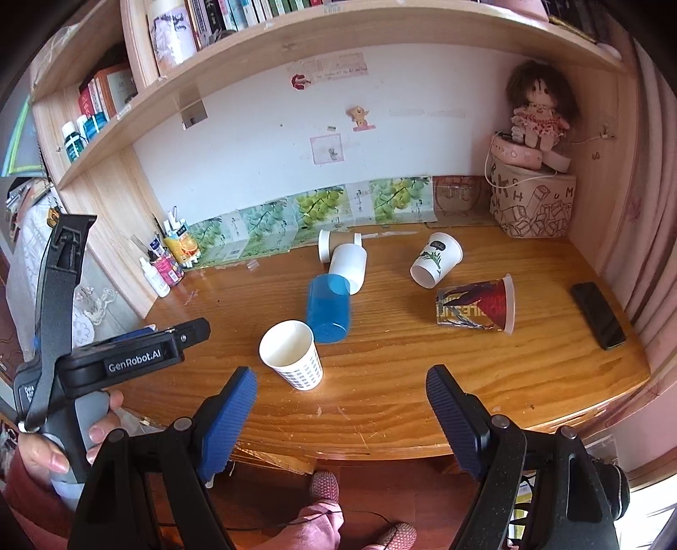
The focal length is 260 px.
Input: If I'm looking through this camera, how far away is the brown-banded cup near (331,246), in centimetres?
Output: 50.8 centimetres
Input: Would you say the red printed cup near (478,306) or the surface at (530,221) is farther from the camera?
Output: the surface at (530,221)
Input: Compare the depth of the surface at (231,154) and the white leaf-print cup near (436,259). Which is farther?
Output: the surface at (231,154)
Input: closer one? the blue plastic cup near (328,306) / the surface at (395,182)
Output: the blue plastic cup near (328,306)
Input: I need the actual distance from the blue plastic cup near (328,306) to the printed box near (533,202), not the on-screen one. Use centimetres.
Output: 48.6 centimetres
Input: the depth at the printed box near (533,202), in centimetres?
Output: 42.5 centimetres
